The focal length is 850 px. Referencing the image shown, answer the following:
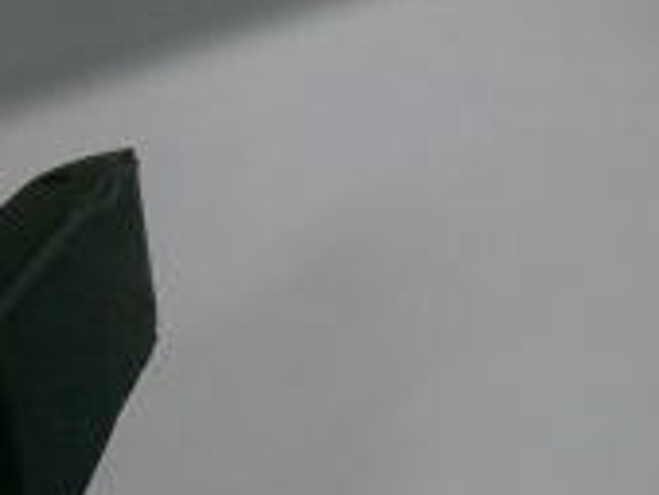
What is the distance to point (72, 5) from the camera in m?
0.23

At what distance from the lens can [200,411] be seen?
0.590 feet

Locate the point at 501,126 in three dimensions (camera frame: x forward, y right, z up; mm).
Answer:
(245, 51, 36)

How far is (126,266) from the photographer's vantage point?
0.10 meters

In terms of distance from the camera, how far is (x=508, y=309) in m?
0.21

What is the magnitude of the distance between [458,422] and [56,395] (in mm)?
125

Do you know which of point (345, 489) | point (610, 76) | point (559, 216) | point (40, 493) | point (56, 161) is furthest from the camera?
point (610, 76)

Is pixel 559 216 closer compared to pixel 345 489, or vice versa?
pixel 345 489

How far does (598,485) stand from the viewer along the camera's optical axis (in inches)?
7.52

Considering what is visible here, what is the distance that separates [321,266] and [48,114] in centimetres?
7.7

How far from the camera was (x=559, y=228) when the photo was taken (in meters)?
0.23

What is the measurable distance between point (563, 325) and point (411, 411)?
0.163 feet

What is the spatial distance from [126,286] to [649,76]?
0.735 ft

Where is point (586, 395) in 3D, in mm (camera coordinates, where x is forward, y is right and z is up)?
(203, 63, -36)

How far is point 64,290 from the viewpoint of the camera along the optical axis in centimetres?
8.4

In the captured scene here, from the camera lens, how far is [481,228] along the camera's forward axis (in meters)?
0.22

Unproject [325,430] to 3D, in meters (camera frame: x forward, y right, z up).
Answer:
(0.184, -0.001, -0.040)

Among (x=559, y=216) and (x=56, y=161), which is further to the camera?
(x=559, y=216)

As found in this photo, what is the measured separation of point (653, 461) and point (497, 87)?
4.61 inches

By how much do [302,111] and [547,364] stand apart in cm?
9.3

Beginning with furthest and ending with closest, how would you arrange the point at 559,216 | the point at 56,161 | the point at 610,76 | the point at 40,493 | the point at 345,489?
the point at 610,76 > the point at 559,216 > the point at 56,161 > the point at 345,489 > the point at 40,493

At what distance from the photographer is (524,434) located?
0.636 ft

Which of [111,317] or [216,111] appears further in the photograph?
[216,111]
